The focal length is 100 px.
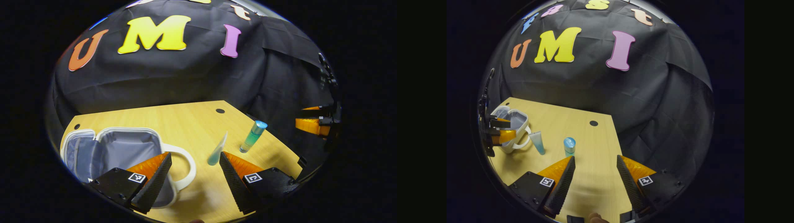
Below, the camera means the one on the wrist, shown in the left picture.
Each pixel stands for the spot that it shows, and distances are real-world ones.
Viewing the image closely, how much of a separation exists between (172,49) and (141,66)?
18.1cm

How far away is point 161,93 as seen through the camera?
0.488 m

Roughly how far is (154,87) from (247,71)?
0.654 meters

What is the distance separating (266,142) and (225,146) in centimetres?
21.5

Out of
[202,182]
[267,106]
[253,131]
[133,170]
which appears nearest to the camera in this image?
[133,170]

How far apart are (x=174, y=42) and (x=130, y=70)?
26.9 cm

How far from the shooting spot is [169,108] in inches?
20.43

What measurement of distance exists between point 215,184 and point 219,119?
34.3cm

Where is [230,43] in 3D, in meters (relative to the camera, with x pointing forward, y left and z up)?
(0.456, -0.205, 0.501)

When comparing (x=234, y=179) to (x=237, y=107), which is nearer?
(x=234, y=179)

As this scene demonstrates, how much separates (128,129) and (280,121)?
3.328 ft

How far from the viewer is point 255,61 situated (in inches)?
23.80

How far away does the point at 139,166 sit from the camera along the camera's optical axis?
0.273 ft

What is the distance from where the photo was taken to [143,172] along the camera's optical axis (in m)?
0.072

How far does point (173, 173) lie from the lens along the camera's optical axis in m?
0.213

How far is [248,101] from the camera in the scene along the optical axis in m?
0.791

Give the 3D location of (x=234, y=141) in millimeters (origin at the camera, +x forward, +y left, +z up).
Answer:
(353, -142, -130)

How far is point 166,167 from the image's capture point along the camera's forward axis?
0.105 meters

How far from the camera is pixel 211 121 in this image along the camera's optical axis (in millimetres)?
463

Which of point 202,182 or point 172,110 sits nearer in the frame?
point 202,182

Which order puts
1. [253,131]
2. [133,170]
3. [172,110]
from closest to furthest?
[133,170] → [253,131] → [172,110]

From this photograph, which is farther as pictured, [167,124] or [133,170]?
[167,124]

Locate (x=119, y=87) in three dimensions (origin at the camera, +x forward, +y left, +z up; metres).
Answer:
(0.364, 0.395, 0.144)
